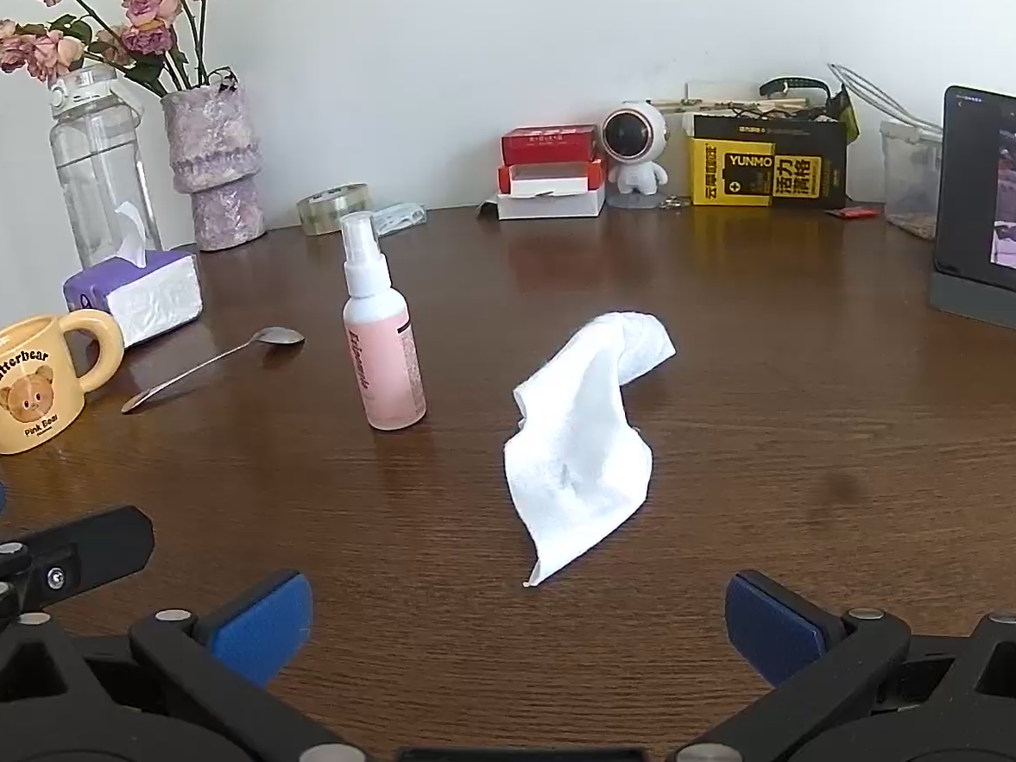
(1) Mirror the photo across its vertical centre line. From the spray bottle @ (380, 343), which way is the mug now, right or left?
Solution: right
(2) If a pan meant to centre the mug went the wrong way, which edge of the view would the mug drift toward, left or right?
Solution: left
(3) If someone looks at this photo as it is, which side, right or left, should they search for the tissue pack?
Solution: left
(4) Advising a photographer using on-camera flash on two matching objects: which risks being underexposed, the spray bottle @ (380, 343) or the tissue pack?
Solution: the tissue pack
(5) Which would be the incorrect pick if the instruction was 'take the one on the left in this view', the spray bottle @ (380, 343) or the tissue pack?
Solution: the spray bottle
